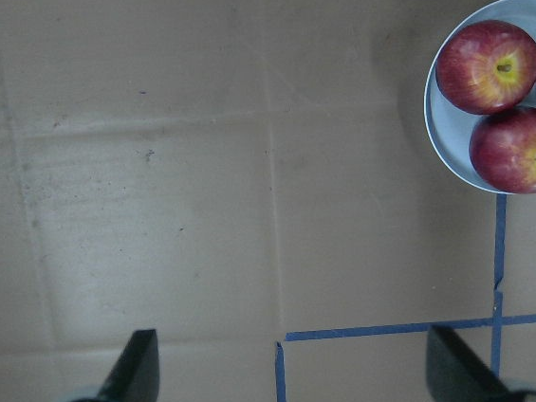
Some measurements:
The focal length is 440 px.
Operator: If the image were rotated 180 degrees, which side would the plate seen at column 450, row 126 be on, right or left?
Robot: Left
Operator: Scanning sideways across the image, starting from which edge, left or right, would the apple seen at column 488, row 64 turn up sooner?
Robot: Right
